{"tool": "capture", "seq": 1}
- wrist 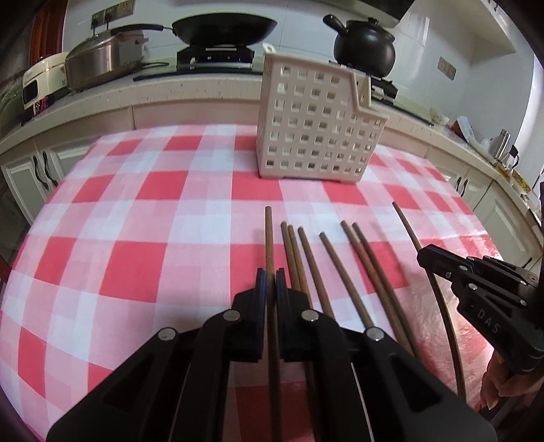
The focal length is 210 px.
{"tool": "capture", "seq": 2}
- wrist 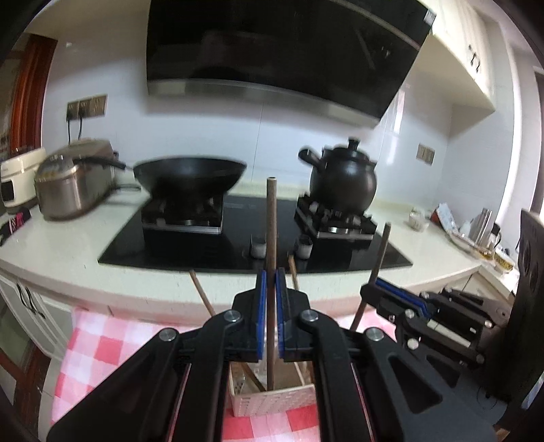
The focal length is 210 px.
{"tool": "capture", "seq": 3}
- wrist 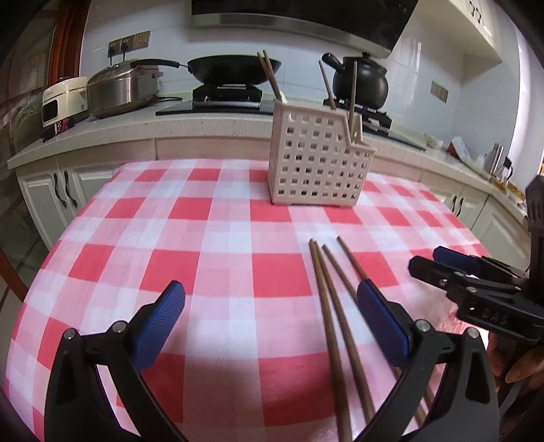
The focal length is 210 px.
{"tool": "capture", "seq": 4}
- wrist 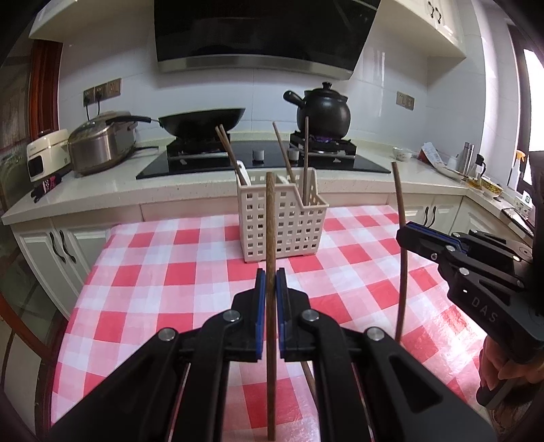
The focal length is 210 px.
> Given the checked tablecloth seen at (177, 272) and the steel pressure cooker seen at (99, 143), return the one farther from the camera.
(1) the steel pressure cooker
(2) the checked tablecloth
(1)
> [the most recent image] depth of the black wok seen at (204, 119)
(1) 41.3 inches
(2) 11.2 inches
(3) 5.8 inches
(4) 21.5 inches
(4)
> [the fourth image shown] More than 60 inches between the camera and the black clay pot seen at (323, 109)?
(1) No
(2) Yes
(1)
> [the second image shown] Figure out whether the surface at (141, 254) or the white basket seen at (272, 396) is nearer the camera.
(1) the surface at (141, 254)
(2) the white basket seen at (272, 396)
(2)
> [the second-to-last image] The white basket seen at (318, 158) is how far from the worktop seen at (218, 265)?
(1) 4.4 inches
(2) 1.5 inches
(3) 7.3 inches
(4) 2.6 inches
(3)
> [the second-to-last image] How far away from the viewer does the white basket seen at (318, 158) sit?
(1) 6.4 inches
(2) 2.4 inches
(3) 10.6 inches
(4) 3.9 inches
(3)
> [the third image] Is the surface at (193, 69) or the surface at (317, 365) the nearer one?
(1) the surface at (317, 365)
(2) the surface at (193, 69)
(1)
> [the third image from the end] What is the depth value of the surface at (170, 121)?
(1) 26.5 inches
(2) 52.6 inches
(1)
